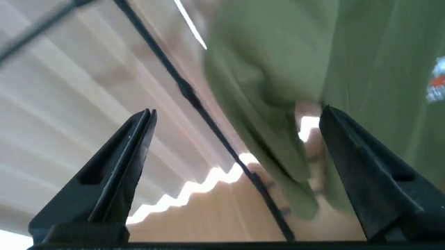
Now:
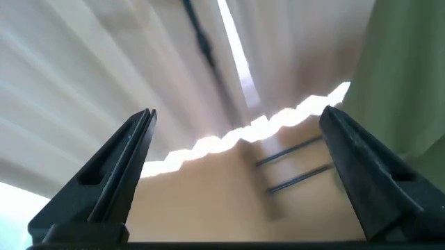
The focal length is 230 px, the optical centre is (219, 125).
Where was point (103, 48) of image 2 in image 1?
[102, 102]
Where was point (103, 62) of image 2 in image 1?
[103, 113]
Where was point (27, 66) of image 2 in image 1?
[37, 126]
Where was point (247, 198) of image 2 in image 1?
[258, 225]
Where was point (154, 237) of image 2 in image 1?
out of view
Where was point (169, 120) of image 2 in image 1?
[171, 156]
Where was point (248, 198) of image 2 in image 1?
[258, 225]
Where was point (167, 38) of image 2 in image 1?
[157, 84]
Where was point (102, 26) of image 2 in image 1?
[98, 83]
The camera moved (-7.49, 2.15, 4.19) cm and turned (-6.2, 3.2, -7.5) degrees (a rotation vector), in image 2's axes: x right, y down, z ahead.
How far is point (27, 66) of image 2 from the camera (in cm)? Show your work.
Match in image 1: (37, 126)
Lens distortion: small
Corrected for the turn = (37, 126) rotated by (6.2, -3.2, 7.5) degrees = (16, 74)
Shift in x = 16 - 27 = -11 px
Pixels from centre = 16 - 219 = -203 px
Depth = (focal length × move right - pixels from centre × move ahead) / shift = (230 × (-7.49) - (-203) × 4.19) / (-11) = (-1722.7 - (-850.57)) / (-11) = -872.13 / (-11) = 79.3 cm
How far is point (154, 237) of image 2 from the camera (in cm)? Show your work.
Match in image 1: out of view, so can't triangulate
Depth ≈ 118.4 cm
